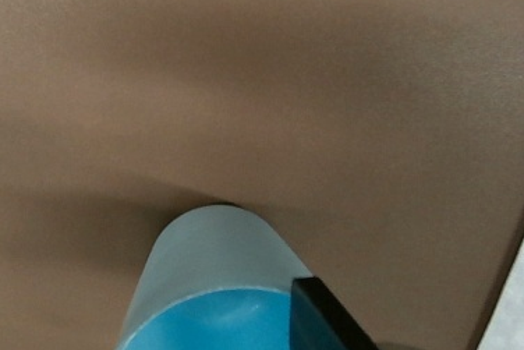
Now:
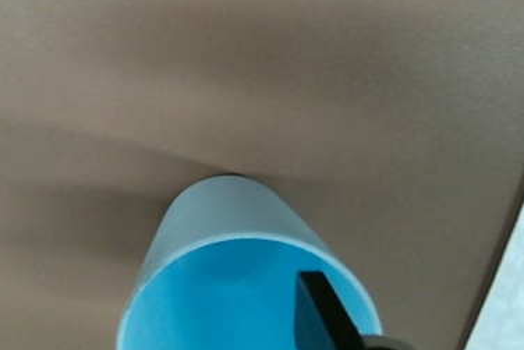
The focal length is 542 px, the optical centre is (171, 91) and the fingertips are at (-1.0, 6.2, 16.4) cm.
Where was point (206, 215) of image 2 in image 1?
[199, 246]
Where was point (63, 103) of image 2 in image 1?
[55, 110]
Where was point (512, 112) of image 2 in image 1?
[514, 142]
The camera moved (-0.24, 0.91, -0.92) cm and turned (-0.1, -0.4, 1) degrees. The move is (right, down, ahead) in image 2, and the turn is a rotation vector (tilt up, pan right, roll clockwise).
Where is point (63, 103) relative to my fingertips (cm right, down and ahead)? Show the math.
Same point in image 1: (55, 110)
Lens distortion: small
Without the rotation = (55, 110) rotated by (0.1, 0.4, -1) degrees = (59, 111)
Disparity in y = 111 - 103 = 8 px, too small to triangulate
Depth by eye: about 22.7 cm
Right of the camera = (x - centre x) * depth / focal length = (63 - 171) * 22.7 / 542 = -4.5 cm
Down from the camera = (y - centre y) * depth / focal length = (103 - 91) * 22.7 / 542 = 0.5 cm
Offset = (right, down, depth) - fingertips = (-4.5, 0.5, 22.7) - (-1.0, 6.2, 16.4) = (-3.5, -5.7, 6.3) cm
Would closing now pinch that exact spot? no
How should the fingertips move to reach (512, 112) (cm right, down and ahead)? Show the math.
Same point in image 1: (514, 142)
Lens distortion: small
Without the rotation = (514, 142) rotated by (0.1, 0.4, -1) degrees = (520, 135)
Disparity in y = 135 - 112 = 23 px
Pixels from centre = 135 - 91 = 44 px
Depth = (focal length * move down - pixels from centre * move ahead) / disparity = (542 * 0.91 - 44 * (-0.92)) / 23 = (493.22 - (-40.48)) / 23 = 533.7 / 23 = 23.2 cm
Right of the camera = (x - centre x) * depth / focal length = (512 - 171) * 23.2 / 542 = 14.6 cm
Down from the camera = (y - centre y) * depth / focal length = (112 - 91) * 23.2 / 542 = 0.9 cm
Offset = (right, down, depth) - fingertips = (14.6, 0.9, 23.2) - (-1.0, 6.2, 16.4) = (15.6, -5.3, 6.8) cm
Would closing now pinch that exact spot? no
